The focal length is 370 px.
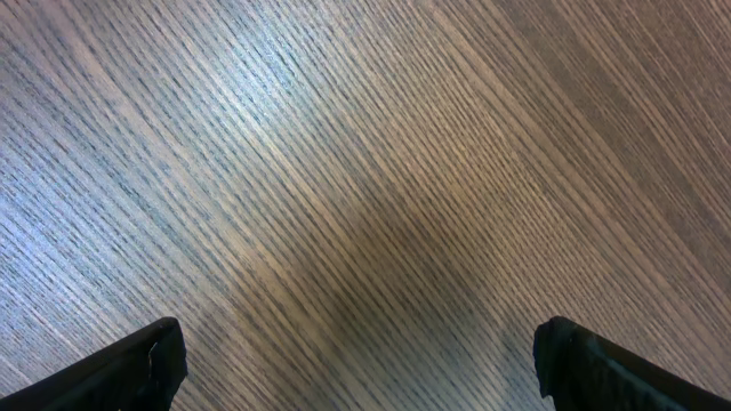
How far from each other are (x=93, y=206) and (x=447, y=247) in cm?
11.2

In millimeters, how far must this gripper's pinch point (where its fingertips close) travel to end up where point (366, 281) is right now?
29

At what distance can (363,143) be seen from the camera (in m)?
0.120

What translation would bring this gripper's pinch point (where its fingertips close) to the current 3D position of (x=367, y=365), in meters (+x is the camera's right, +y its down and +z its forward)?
(0.001, 0.020, 0.029)

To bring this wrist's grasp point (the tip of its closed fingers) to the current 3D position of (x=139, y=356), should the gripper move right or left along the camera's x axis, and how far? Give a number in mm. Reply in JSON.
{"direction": "left", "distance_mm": 47}

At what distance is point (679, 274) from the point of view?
135mm

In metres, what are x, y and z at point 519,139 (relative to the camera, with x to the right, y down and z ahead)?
(0.051, -0.023, 0.125)

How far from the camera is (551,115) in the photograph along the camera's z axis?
12.6cm

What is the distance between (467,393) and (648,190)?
97 mm

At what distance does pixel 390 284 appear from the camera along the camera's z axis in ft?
0.405

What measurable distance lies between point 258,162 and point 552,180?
0.099 meters

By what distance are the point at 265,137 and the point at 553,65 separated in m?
0.099

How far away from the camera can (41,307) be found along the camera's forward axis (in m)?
0.112

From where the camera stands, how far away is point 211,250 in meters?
0.117

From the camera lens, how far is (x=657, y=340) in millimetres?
136

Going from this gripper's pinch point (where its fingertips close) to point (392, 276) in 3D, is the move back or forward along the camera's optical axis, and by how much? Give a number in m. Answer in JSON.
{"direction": "forward", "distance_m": 0.028}

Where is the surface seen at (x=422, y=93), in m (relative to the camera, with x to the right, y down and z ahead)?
(0.018, -0.037, 0.121)

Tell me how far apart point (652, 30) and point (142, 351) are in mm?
182

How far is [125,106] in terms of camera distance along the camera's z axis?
4.39 inches

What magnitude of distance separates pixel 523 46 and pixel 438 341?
0.342 ft

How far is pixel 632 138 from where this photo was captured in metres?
0.130

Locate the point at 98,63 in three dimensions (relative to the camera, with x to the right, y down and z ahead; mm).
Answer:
(-81, -43, 110)
